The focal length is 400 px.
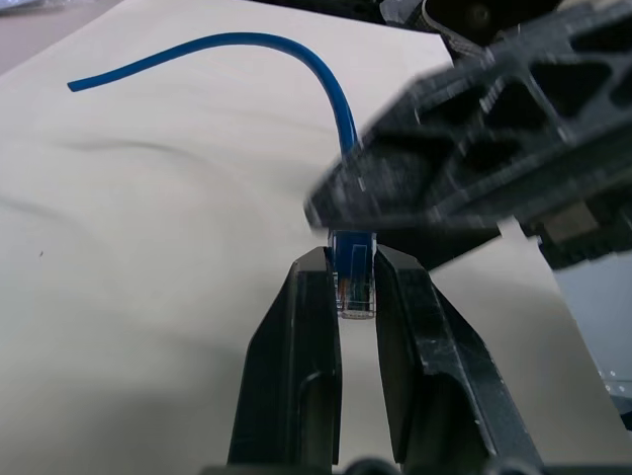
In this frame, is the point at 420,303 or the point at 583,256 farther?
the point at 583,256

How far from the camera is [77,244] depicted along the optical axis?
17.3cm

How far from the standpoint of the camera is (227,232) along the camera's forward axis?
0.189m

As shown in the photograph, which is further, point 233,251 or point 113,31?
point 113,31

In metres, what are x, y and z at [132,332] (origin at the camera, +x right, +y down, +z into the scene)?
(-0.068, 0.035, 0.148)

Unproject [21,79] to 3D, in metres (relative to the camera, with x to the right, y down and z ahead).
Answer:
(-0.199, -0.107, 0.267)

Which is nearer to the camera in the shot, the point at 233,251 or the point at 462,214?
the point at 462,214

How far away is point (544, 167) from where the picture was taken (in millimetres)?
67

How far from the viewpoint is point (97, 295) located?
0.515ft

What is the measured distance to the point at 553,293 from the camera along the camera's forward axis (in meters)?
0.192

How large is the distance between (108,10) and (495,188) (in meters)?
0.434

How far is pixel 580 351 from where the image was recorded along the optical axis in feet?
0.567

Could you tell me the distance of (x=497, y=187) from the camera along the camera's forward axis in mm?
70

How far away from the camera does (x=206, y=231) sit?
188mm

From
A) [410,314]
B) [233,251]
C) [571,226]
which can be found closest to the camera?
[410,314]

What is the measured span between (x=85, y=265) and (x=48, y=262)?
0.016 m

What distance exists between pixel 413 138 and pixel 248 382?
0.171 feet

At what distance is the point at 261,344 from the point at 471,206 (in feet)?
0.144

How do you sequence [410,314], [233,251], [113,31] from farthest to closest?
[113,31]
[233,251]
[410,314]

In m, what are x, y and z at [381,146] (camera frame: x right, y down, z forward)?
(0.013, -0.018, 0.079)

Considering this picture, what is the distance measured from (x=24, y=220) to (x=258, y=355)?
17.0 cm

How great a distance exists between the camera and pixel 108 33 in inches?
13.32
